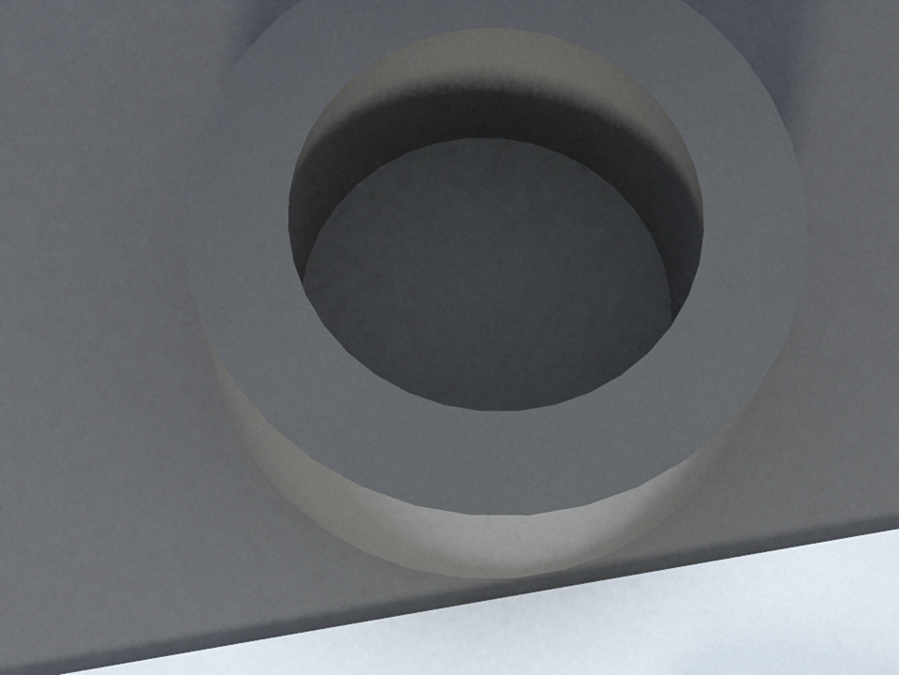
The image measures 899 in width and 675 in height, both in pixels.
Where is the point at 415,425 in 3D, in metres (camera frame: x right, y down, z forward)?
(-0.006, 0.015, 0.355)

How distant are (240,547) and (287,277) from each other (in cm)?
6.2

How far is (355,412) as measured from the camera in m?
0.36

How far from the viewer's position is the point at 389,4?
384 mm

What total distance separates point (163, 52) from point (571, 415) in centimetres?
13.5

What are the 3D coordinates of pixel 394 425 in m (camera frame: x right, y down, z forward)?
(-0.010, 0.015, 0.355)

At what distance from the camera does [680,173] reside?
0.39 metres

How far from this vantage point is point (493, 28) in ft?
1.25

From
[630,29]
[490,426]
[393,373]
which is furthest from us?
[393,373]

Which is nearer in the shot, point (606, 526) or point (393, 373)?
point (606, 526)

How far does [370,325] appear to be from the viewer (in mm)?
413

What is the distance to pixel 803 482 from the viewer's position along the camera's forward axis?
40.3 centimetres

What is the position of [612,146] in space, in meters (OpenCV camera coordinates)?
(0.033, -0.038, 0.409)

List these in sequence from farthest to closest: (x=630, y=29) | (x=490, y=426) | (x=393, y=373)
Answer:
1. (x=393, y=373)
2. (x=630, y=29)
3. (x=490, y=426)

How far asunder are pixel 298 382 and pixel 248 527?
51 millimetres

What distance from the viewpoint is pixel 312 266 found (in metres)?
0.42

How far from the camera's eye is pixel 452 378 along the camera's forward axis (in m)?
0.41

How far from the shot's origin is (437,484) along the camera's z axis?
35.2cm

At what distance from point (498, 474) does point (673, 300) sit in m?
0.07

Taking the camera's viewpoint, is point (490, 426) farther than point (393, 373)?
No

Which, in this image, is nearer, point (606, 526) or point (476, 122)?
point (606, 526)

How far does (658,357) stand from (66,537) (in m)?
0.12

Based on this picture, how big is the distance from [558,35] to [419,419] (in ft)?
0.26
